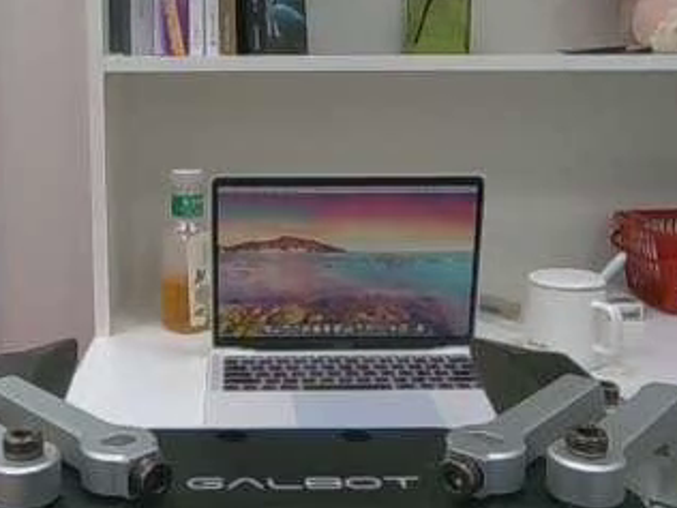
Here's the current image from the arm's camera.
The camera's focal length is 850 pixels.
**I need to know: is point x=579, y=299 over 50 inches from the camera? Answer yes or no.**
no

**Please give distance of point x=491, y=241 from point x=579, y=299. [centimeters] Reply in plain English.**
Point x=579, y=299 lies at a distance from point x=491, y=241 of about 36.2 centimeters.

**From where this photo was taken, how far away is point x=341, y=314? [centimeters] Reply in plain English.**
Measured from the camera, point x=341, y=314 is 97.5 centimeters away.

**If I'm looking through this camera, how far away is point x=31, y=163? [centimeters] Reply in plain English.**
The estimated depth of point x=31, y=163 from the camera is 121.7 centimeters.

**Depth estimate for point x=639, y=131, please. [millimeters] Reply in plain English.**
From the lens, point x=639, y=131 is about 1304 millimeters away.

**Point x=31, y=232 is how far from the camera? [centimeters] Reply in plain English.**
In camera coordinates, point x=31, y=232 has a depth of 124.0 centimeters.

